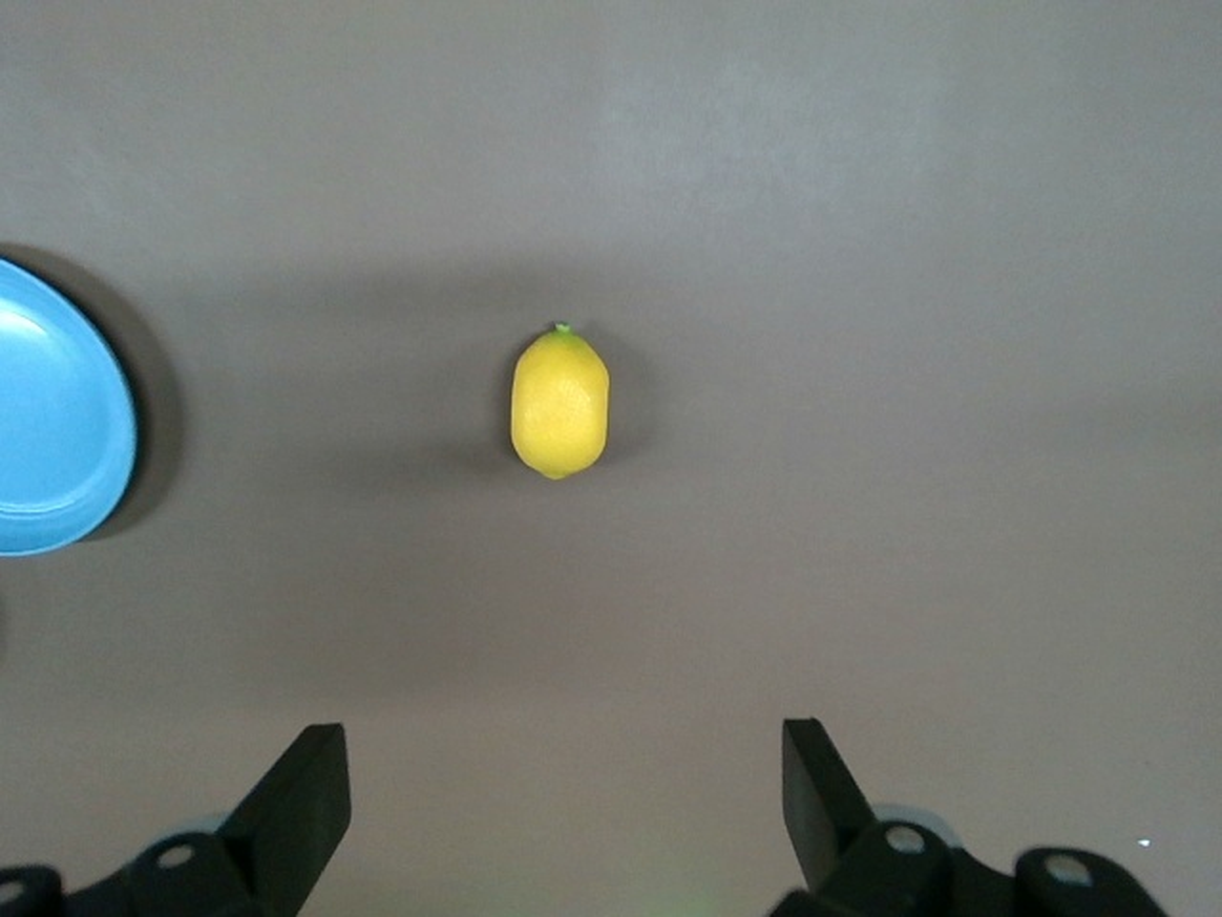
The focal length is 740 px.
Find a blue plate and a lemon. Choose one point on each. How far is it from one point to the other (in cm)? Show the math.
Blue plate: at (65, 396), depth ≈ 46.4 cm
Lemon: at (562, 381), depth ≈ 41.9 cm
Offset in the image plane ≈ 31.9 cm
Depth offset = 46.4 − 41.9 = 4.5 cm
Distance = √(offset in the image plane² + depth offset²) = √(31.9² + 4.5²) = 32.2 cm
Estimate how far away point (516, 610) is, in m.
0.526
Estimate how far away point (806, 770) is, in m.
0.128
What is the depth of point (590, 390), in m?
0.423
